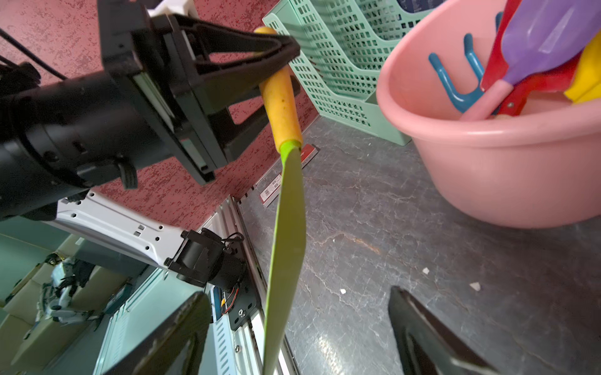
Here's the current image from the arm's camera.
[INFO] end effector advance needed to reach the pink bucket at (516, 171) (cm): 7.9
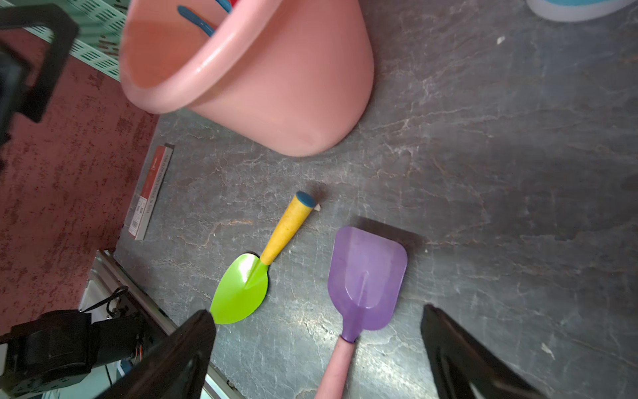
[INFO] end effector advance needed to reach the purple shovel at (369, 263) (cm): 10.9
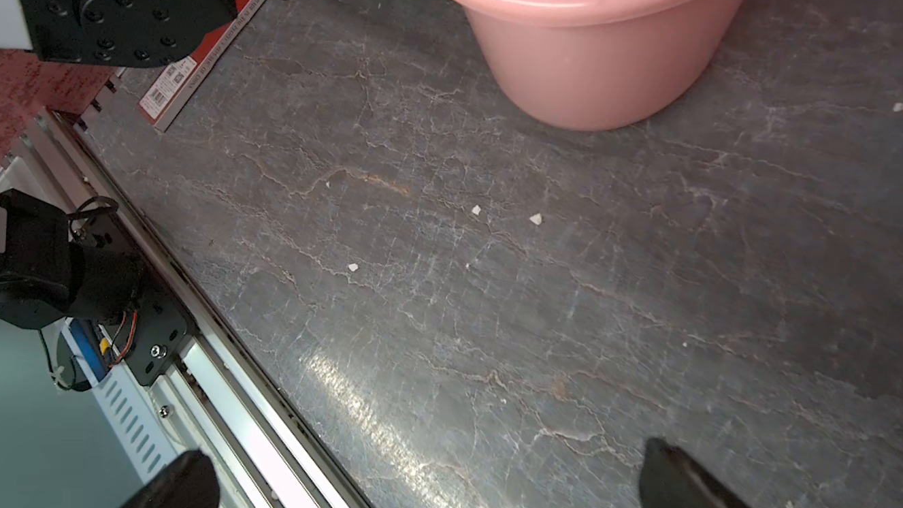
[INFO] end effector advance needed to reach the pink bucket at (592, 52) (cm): 18.5
